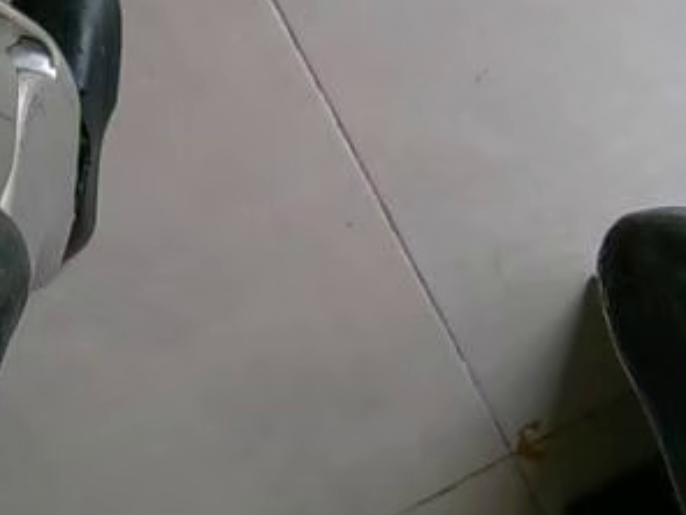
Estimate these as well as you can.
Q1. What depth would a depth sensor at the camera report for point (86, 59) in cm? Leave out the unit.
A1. 57.2

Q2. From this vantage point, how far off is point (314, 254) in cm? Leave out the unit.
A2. 66.2

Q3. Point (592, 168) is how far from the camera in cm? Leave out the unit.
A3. 67.9

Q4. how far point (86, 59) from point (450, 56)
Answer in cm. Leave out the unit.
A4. 24.7

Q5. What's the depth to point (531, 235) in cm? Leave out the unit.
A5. 68.3

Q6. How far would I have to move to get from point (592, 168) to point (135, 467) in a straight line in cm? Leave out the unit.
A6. 38.5

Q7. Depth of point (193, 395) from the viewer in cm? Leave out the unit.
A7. 67.0

